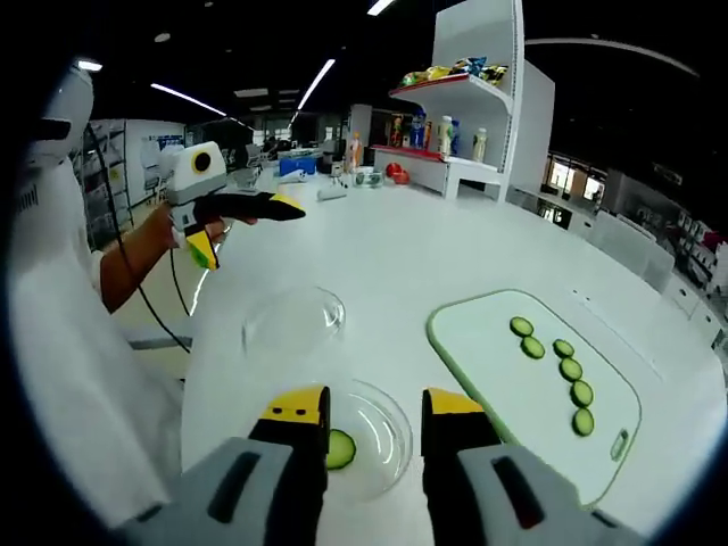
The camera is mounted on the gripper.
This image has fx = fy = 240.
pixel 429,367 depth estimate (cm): 21.0
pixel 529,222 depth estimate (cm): 76.9
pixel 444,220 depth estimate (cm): 62.1
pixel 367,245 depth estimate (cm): 43.2
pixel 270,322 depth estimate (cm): 23.9
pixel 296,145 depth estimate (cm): 576.1
